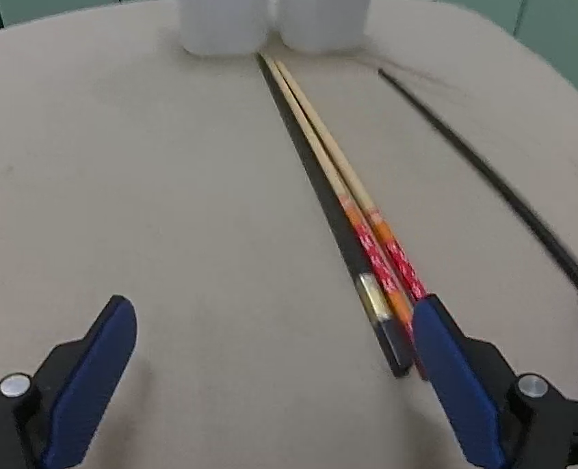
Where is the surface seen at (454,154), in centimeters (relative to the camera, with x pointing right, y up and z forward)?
(9.3, 4.3, 22.0)

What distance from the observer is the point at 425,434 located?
12.2 cm

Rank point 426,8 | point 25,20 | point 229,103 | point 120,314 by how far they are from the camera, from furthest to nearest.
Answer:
1. point 25,20
2. point 426,8
3. point 229,103
4. point 120,314

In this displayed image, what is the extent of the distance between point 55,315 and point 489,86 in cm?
31.3

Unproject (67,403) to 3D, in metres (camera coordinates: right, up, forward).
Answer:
(-0.045, -0.036, 0.074)

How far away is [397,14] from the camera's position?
36.8 centimetres

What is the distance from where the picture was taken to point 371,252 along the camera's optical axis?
16.7 cm

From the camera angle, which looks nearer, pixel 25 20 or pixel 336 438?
pixel 336 438

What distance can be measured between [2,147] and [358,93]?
0.229 meters

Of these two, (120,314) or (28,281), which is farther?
(28,281)

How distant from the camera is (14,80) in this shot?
0.872 feet

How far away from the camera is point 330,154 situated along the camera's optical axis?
0.211 meters

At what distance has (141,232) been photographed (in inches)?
6.84

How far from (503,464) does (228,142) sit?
7.64 inches

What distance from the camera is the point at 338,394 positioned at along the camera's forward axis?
5.20 inches

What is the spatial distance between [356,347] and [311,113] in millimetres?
140

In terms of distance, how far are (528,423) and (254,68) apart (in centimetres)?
26.6

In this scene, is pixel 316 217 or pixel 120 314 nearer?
pixel 120 314

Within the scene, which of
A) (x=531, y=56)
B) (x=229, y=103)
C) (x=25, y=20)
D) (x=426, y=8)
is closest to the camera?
(x=229, y=103)

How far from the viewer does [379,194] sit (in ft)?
0.640

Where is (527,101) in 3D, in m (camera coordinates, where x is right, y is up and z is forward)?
(0.181, 0.095, 0.268)

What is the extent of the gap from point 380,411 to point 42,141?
0.226 meters

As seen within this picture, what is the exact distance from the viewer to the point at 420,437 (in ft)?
0.399
